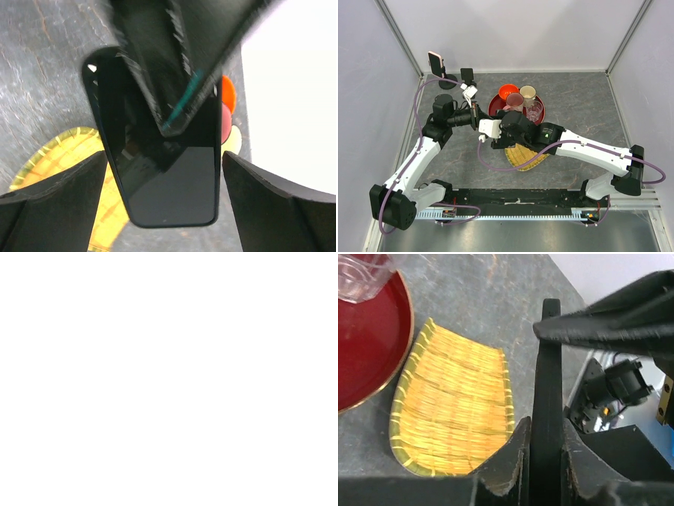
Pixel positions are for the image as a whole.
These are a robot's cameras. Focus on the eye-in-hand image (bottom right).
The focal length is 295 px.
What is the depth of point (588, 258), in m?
0.744
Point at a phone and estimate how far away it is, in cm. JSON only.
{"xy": [547, 378], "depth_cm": 13.0}
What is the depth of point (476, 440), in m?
0.411
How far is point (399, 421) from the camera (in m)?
0.326
